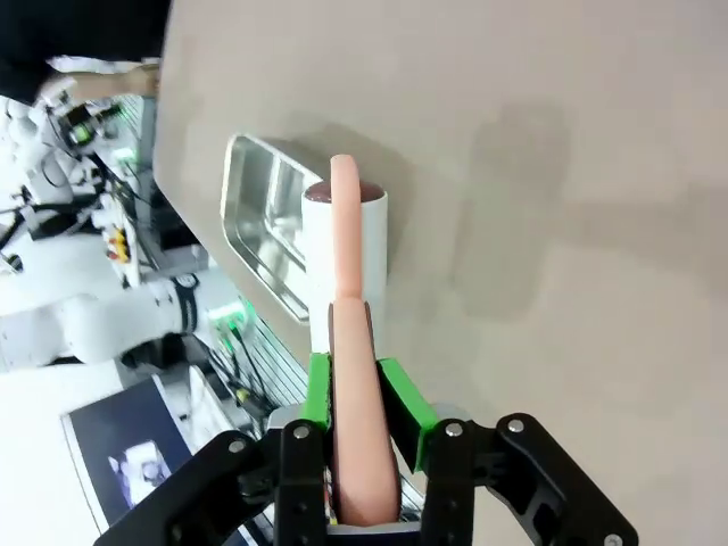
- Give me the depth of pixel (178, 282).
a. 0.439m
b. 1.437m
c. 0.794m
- c
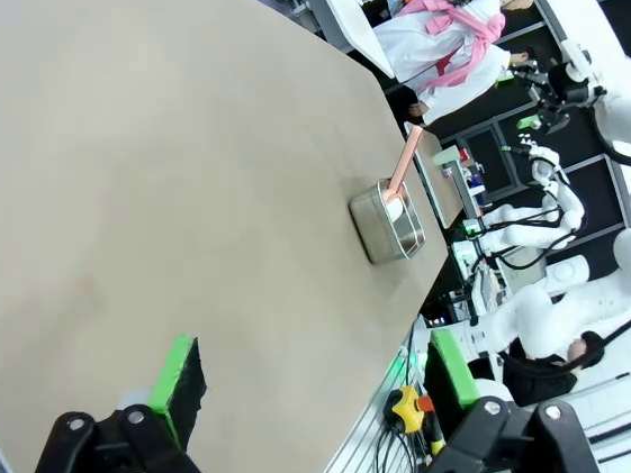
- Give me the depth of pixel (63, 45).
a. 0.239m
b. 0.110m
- a
